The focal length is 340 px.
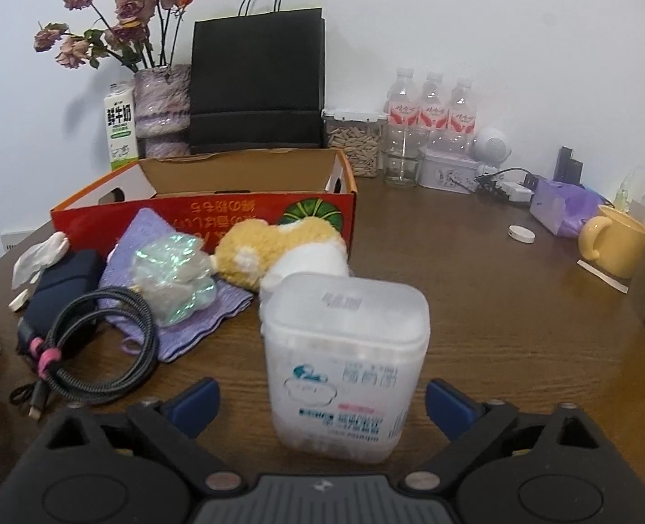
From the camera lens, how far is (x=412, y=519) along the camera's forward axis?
0.04 metres

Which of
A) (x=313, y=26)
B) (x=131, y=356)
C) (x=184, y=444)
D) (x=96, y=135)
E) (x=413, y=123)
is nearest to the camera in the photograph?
(x=184, y=444)

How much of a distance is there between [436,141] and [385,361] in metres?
0.62

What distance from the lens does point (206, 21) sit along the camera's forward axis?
50.9 centimetres

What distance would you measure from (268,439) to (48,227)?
56.1 cm

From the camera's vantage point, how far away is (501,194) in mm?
597

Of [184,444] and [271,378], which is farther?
[271,378]

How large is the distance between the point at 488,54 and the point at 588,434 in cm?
77.5

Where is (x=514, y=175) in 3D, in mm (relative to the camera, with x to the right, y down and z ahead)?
(438, -211, 675)

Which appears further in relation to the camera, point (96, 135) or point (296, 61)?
point (96, 135)

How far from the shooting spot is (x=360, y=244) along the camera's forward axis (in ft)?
1.22

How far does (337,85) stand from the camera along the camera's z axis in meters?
0.65

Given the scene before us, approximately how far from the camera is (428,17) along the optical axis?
0.55 m

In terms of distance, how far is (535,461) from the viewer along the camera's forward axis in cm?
5.0

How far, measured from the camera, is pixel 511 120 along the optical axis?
0.64 metres

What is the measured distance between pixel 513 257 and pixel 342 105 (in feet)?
1.59

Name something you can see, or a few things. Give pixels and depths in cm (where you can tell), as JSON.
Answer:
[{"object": "plush toy", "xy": [278, 246], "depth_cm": 24.9}, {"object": "yellow mug", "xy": [616, 246]}, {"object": "open red cardboard box", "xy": [215, 209], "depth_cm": 29.4}, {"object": "translucent cotton swab box", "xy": [347, 360], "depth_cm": 11.9}]

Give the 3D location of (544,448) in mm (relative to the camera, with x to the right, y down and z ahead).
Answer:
(52, 41, 57)
